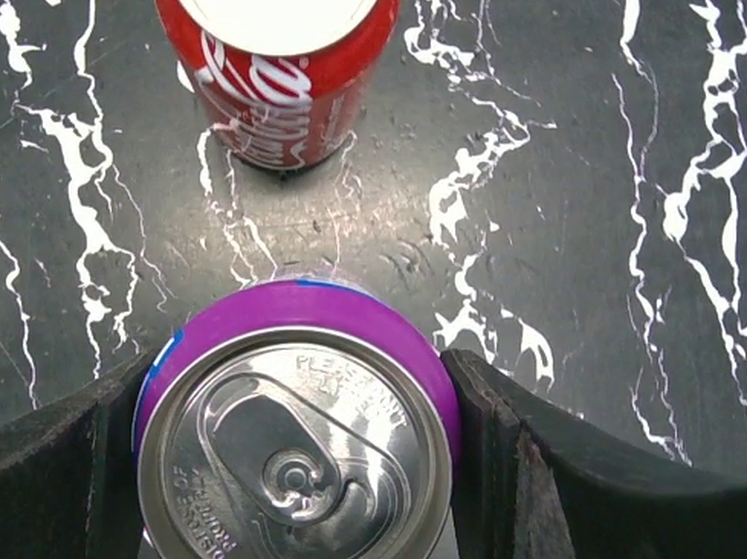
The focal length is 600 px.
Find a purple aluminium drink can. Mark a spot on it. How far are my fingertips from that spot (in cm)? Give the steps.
Where the fingertips would meet: pixel (307, 360), depth ≈ 14.9 cm
Purple aluminium drink can: pixel (297, 439), depth ≈ 10.3 cm
Forward = object depth - fingertip depth = 10.3 - 14.9 = -4.6 cm
Right of the fingertips ≈ 0.1 cm
Down from the fingertips ≈ 0.8 cm
Total distance = sqrt(forward^2 + right^2 + down^2) = sqrt((-4.6)^2 + 0.1^2 + 0.8^2) = 4.7 cm
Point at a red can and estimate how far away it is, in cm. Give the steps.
Pixel: (275, 8)
Edges: (173, 45), (384, 45)
Apparent size = 384 - 173 = 211 px
Real size ≈ 5.4 cm
Distance from the camera = focal length * real size / apparent size = 600 * 5.4 / 211 = 15.4 cm
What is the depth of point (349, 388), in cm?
10.4
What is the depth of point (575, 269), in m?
0.27
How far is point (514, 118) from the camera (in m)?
0.26
